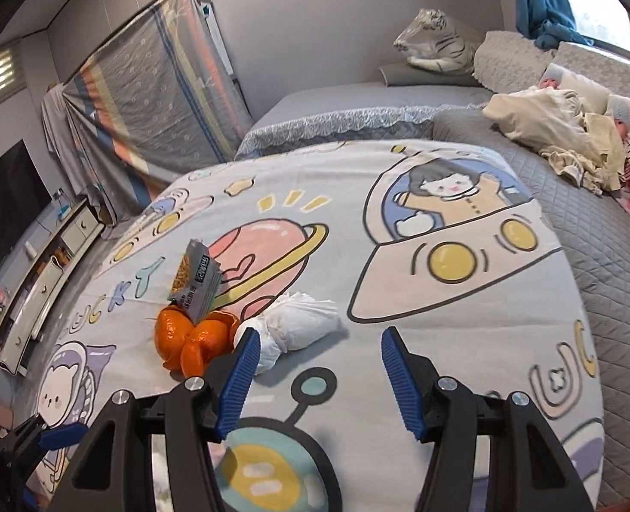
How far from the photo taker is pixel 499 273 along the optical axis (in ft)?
0.611

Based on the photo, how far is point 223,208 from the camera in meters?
0.377

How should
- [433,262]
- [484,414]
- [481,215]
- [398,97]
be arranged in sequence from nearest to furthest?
1. [484,414]
2. [433,262]
3. [481,215]
4. [398,97]

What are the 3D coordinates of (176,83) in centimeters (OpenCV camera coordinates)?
(-94.3, -117.6, 133.3)

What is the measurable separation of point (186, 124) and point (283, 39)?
0.988m

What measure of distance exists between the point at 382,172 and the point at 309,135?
93.7cm

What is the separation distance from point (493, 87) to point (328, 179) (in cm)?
171.4

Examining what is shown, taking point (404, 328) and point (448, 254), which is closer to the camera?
point (404, 328)

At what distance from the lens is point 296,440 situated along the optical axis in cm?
14.3

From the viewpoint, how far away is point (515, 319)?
15.5cm

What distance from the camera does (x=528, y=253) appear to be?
191 mm

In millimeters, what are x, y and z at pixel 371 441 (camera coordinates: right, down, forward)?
(34, 113, 131)

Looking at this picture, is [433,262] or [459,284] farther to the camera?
[433,262]

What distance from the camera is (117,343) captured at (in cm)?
24.0

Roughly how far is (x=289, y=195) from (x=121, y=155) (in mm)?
2253

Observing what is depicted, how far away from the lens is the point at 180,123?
1.548 metres

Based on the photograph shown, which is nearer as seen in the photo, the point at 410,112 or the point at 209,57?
the point at 410,112

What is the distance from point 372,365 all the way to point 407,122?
3.810 feet

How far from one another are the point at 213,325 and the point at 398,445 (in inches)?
6.35

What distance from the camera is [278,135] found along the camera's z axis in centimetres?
116.7

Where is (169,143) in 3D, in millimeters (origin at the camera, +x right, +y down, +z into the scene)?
(-1098, -856, 1646)

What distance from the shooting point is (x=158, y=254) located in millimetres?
343

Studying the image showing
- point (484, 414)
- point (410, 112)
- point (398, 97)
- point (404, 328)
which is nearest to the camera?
point (484, 414)
